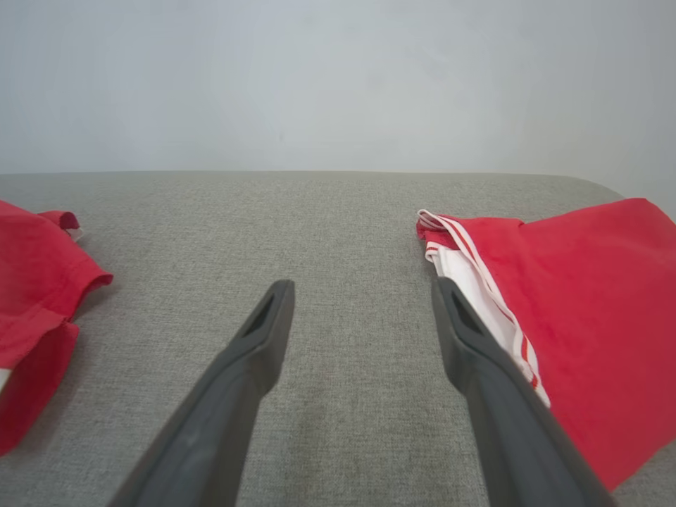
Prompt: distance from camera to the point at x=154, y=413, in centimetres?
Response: Roughly 17.3 cm.

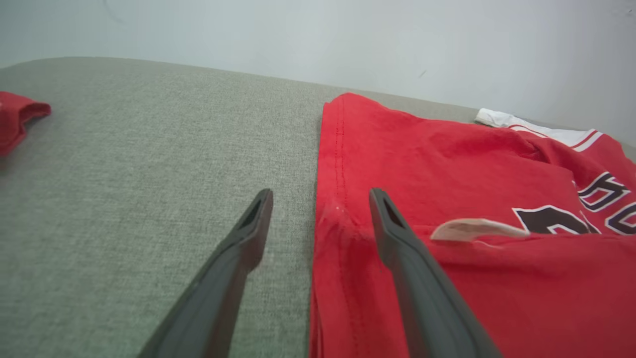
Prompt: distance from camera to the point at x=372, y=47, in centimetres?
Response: Roughly 45.6 cm.

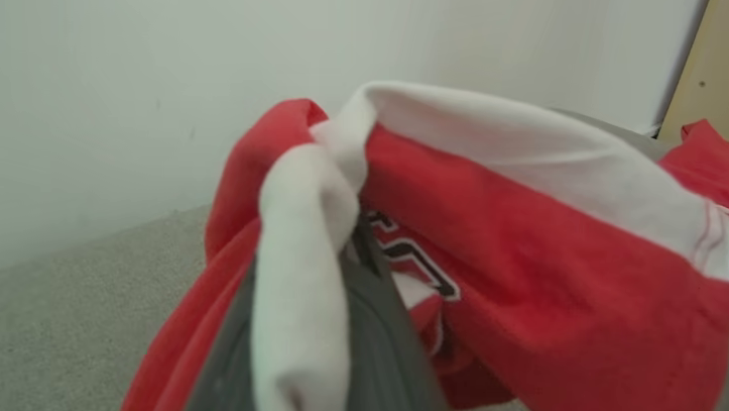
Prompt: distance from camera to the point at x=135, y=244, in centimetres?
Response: Roughly 30.2 cm.

